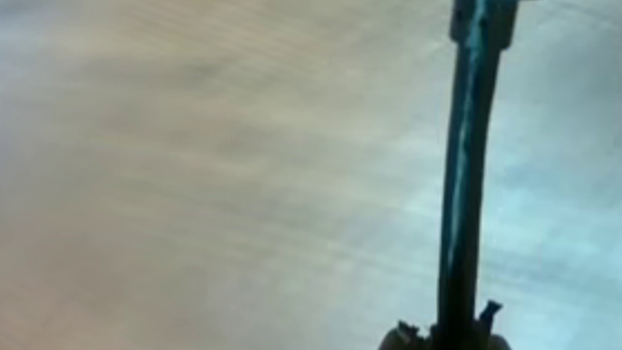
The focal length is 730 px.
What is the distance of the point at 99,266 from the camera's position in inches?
11.84

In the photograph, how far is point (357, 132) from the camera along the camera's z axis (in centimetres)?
21.5

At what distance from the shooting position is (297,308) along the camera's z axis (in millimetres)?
259

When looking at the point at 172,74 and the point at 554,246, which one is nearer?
the point at 554,246

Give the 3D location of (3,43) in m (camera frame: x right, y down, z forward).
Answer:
(-0.103, -0.046, 0.272)

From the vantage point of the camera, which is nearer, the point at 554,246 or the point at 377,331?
the point at 554,246

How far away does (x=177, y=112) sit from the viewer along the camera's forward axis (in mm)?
247

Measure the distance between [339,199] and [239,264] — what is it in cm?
5.2

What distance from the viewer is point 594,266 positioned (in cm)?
19.5

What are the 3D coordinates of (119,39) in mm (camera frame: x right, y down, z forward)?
(-59, -44, 245)

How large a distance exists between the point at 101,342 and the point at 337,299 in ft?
0.40

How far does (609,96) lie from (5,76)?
0.21m

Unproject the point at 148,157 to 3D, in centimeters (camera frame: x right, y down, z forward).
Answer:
(-5.3, -0.7, 26.2)

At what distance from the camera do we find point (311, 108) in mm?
220

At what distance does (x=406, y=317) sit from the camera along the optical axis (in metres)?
0.24

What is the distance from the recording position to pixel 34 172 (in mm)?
295

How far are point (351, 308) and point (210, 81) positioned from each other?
0.284 ft

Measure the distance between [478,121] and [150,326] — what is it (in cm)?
24.2

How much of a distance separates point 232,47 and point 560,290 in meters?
0.12

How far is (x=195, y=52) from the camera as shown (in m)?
0.23
